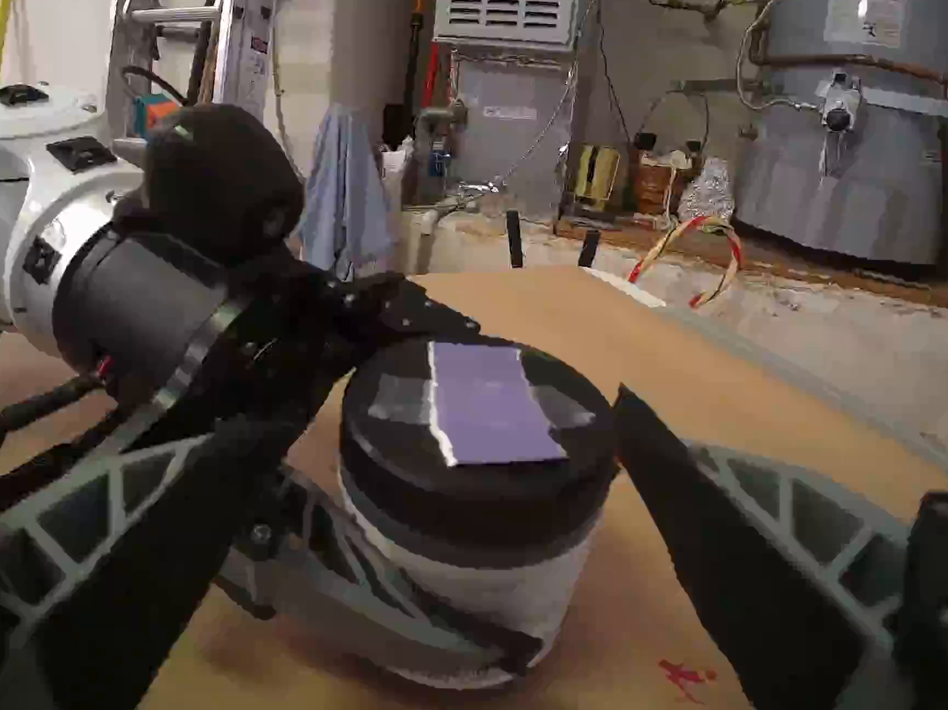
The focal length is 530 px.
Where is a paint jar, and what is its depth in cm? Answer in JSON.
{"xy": [492, 538], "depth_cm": 11.7}
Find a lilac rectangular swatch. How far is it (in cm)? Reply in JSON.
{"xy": [487, 417], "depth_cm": 13.6}
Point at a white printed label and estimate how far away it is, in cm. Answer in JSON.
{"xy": [866, 11], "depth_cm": 111.2}
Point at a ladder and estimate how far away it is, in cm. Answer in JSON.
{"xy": [234, 18], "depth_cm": 106.2}
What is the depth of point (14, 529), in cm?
5.8
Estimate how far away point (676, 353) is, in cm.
36.2
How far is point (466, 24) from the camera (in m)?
1.30
